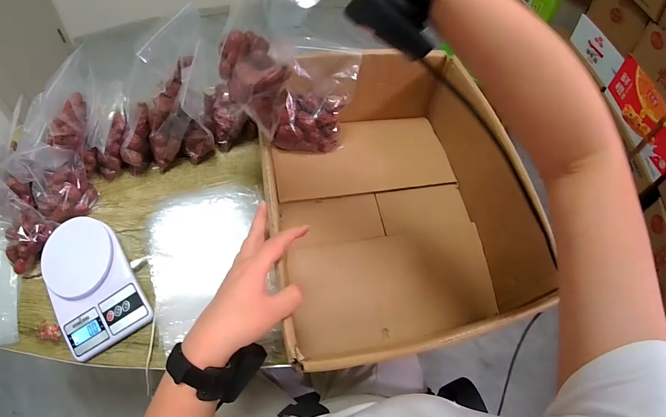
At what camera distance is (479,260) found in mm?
510

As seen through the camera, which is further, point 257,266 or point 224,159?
point 224,159

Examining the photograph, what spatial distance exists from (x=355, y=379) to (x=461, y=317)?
0.730 ft

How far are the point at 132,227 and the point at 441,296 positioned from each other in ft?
1.621

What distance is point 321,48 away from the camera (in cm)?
48.3

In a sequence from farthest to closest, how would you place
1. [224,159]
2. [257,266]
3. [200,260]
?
[224,159]
[200,260]
[257,266]

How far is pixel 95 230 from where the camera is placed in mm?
440

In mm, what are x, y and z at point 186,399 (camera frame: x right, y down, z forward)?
(-120, 167, 245)

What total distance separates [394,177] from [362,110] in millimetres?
134

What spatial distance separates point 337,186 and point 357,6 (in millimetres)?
337

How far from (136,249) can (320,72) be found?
40.0 cm

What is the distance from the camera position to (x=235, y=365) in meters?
0.303

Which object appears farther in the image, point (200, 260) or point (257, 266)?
point (200, 260)

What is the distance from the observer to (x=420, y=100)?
0.613 m

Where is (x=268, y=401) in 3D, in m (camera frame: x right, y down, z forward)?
(-0.109, 0.364, 0.567)

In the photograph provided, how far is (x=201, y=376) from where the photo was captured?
255mm

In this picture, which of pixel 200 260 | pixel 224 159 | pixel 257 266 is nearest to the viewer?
pixel 257 266

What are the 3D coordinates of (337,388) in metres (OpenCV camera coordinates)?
(0.019, 0.332, 0.580)

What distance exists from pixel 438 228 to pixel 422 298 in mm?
119

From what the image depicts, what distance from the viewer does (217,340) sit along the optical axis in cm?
26.1

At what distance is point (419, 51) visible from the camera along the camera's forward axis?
244 millimetres

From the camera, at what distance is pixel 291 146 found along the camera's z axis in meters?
0.554
